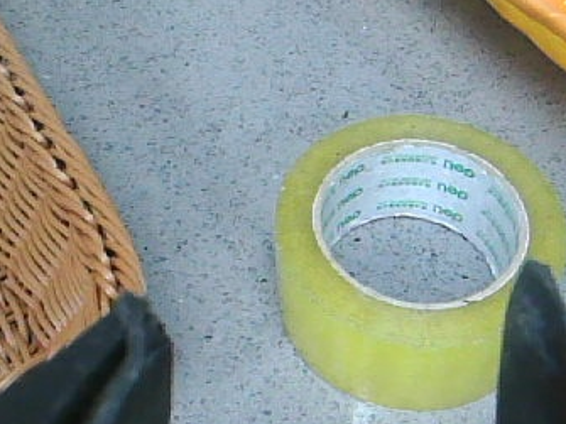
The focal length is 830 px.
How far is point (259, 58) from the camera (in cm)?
44.1
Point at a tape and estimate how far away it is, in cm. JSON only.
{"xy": [392, 352], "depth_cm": 28.3}
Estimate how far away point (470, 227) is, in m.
0.359
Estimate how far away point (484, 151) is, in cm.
33.6
